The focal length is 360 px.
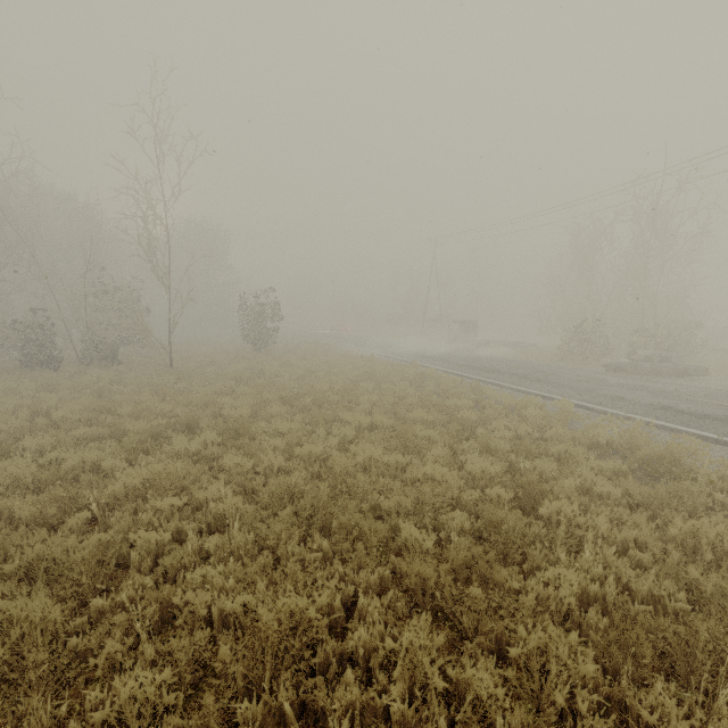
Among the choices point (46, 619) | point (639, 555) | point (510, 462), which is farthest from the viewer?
point (510, 462)

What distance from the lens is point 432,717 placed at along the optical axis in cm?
279

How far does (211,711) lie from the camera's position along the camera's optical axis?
9.25 feet

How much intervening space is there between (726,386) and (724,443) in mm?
10416

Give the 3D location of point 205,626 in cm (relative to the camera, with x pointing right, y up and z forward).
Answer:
(-158, -261, 362)

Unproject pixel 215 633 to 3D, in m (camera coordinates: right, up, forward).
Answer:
(-1.49, -2.70, 3.65)

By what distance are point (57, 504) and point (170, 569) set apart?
2433mm

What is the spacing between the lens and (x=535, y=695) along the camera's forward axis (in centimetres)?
306

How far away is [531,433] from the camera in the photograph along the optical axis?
904 centimetres

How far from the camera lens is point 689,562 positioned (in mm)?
4211

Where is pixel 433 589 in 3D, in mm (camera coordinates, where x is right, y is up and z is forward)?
(723, -2333, 3762)

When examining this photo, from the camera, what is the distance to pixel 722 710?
9.23ft

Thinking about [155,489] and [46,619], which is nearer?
[46,619]

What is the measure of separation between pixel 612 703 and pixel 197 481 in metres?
6.36

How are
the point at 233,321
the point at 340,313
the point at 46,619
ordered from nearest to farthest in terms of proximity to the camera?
the point at 46,619
the point at 233,321
the point at 340,313

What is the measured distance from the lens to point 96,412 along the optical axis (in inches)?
427

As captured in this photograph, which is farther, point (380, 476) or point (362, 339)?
point (362, 339)

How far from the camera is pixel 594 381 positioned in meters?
15.4

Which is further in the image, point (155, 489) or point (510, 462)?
point (510, 462)

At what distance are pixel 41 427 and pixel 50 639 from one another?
875cm

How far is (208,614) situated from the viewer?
148 inches

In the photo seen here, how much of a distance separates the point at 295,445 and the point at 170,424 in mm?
3721
